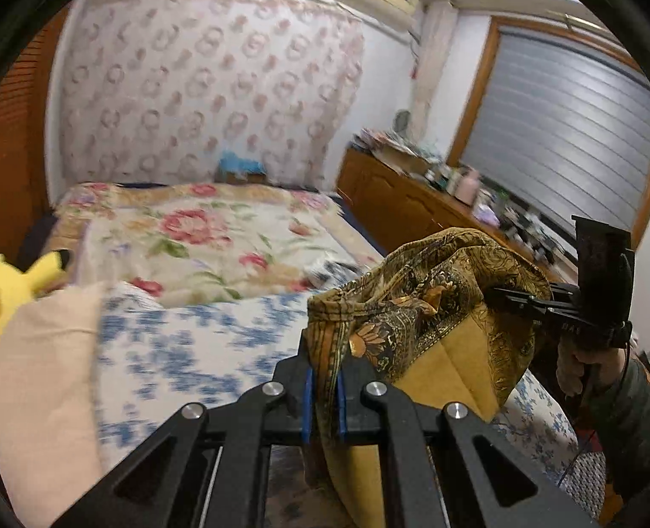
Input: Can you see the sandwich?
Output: No
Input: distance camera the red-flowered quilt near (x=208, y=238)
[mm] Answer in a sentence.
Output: The red-flowered quilt near (x=208, y=238) has a depth from the camera of 836 mm.
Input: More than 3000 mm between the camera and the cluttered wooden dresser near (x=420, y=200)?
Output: No
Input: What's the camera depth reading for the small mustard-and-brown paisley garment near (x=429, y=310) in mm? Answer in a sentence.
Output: The small mustard-and-brown paisley garment near (x=429, y=310) sits 180 mm from the camera.
